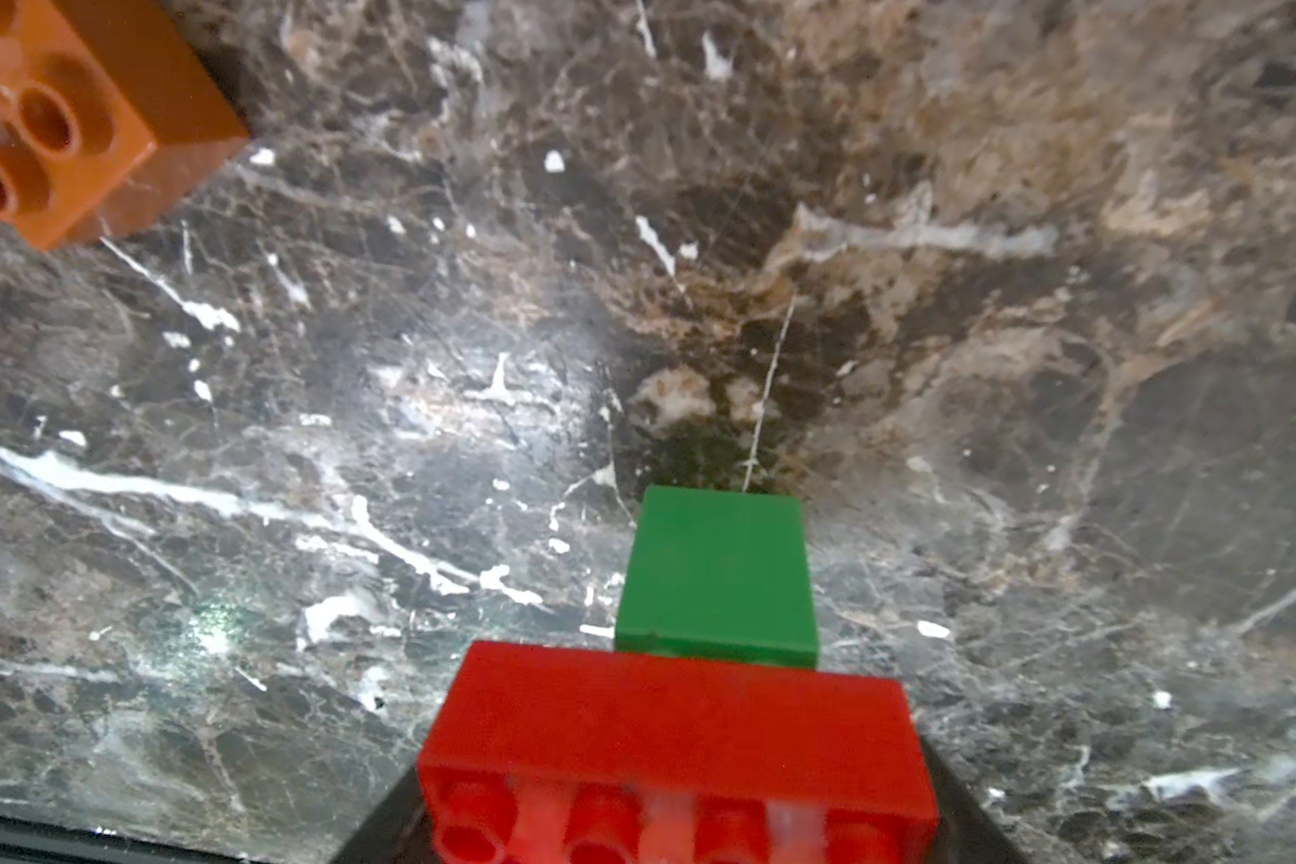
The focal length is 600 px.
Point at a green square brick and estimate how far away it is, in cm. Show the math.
Position in the image: (715, 590)
Edge pixels: (628, 567), (810, 583)
Apparent size = √((810 − 628)² + (583 − 567)²) = 183 px
Physical size ≈ 3.1 cm
Depth = focal length × physical size / apparent size = 600 × 3.1 / 183 = 10.2 cm
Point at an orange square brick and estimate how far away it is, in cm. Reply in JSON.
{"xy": [13, 37], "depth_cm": 8.1}
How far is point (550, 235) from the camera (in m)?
0.105
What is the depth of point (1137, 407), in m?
0.109
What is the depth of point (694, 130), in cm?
9.6
